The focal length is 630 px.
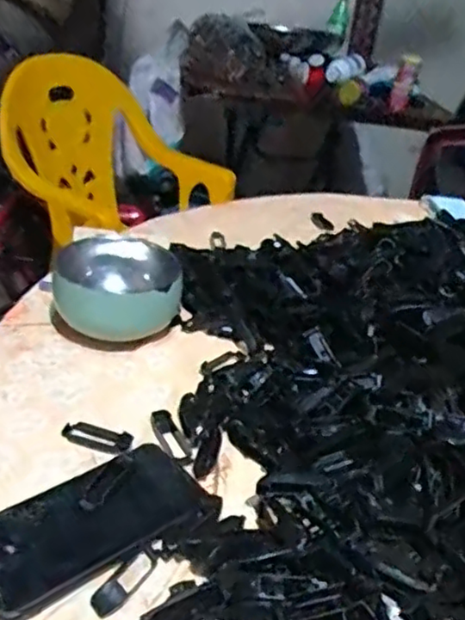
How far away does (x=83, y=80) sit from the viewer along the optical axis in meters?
1.718

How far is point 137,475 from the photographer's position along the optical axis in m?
0.450

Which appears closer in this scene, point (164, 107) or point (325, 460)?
point (325, 460)

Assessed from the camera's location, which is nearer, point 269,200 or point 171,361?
point 171,361

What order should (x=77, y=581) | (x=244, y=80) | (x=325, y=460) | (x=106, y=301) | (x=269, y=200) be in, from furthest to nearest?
(x=244, y=80)
(x=269, y=200)
(x=106, y=301)
(x=325, y=460)
(x=77, y=581)

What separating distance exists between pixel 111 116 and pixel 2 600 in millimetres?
1671

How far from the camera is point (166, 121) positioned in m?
2.171

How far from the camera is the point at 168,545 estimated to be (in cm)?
41.1

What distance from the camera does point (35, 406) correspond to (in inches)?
20.36

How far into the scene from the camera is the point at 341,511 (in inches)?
16.79

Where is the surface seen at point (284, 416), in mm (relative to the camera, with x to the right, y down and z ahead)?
(43, 89, 516)

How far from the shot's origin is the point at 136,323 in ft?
1.923

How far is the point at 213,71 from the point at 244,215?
120.7cm

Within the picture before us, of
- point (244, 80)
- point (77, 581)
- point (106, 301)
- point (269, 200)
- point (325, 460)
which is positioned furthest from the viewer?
point (244, 80)

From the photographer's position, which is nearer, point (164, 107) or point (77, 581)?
point (77, 581)

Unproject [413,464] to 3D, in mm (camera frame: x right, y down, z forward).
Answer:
(124, 107, 432)

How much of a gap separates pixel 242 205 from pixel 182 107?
121.7 cm

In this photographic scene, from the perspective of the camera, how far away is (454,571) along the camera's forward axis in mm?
365

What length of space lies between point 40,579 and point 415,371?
1.128 ft

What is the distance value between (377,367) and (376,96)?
1658 millimetres

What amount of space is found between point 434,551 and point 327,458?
4.38 inches

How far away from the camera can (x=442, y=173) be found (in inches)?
65.84

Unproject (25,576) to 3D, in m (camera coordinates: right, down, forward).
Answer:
(-0.127, 0.164, 0.368)
